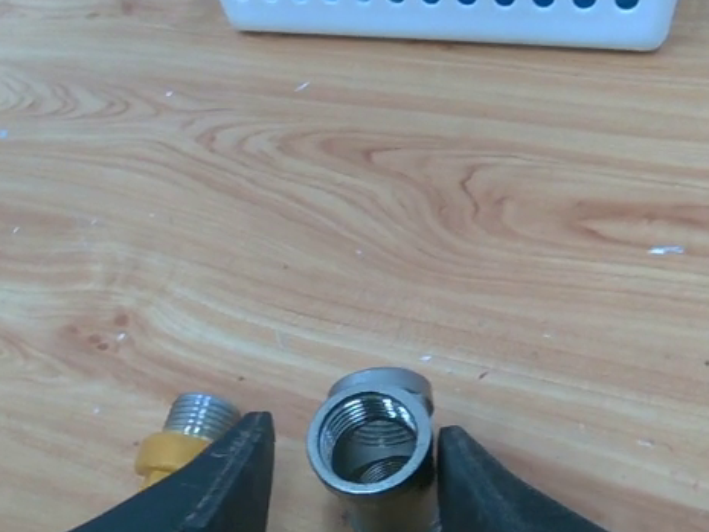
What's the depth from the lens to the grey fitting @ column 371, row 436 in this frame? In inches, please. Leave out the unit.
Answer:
6.0
